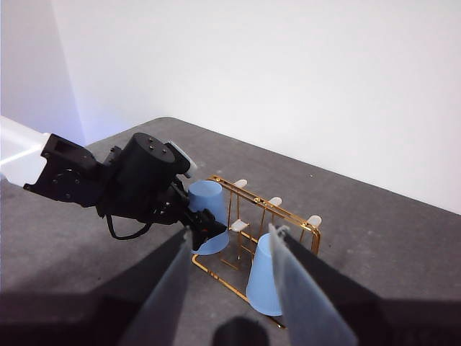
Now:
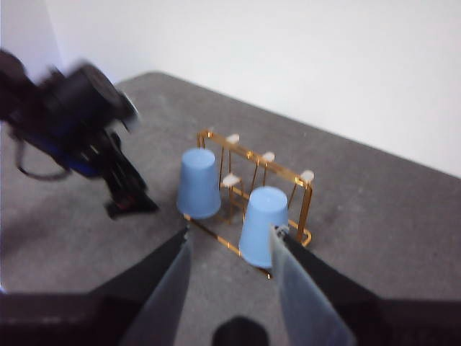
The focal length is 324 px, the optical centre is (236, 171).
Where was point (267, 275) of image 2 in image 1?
[277, 326]
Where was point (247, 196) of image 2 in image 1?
[255, 241]
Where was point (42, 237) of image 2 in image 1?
[52, 285]
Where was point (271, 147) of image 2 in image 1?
[278, 189]
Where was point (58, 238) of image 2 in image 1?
[68, 286]
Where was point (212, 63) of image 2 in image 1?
[220, 109]
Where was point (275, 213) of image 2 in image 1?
hidden
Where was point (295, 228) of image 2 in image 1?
hidden
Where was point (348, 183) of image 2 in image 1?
[357, 225]
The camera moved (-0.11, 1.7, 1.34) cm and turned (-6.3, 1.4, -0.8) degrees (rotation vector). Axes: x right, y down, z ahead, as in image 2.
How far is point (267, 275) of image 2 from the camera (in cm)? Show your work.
Same point in image 1: (277, 326)
Lens distortion: small
With the camera's turn undone = (277, 326) rotated by (6.3, -1.4, 0.8) degrees = (266, 284)
Parallax in y = 284 − 275 = 9 px, too small to triangulate
Estimated depth ≈ 54.2 cm
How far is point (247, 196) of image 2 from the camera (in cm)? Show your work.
Same point in image 1: (255, 241)
Lens distortion: small
With the camera's turn undone = (255, 241) rotated by (6.3, -1.4, 0.8) degrees = (246, 205)
Parallax in y = 205 − 196 = 9 px, too small to triangulate
Estimated depth ≈ 68.4 cm
